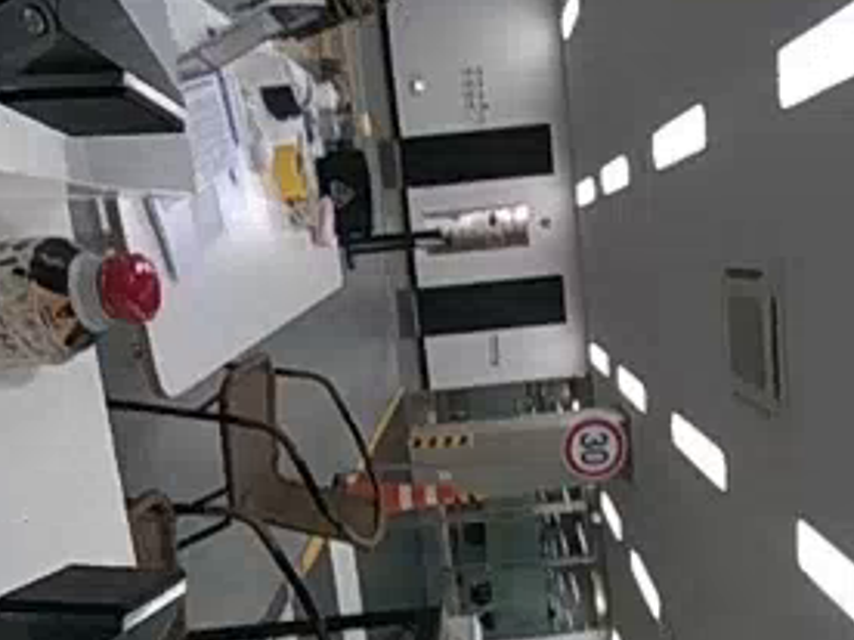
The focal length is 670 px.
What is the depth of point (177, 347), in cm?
90.0
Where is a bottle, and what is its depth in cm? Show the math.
Pixel: (32, 295)
Edge pixels: (44, 238), (49, 362)
Size in pixels = sqrt((49 - 44)^2 + (362 - 238)^2) = 124 px
True size: about 6.5 cm
Depth = focal length * true size / size in pixels = 670 * 6.5 / 124 = 35.1 cm
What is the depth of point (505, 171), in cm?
866.0
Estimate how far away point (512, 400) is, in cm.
924.5
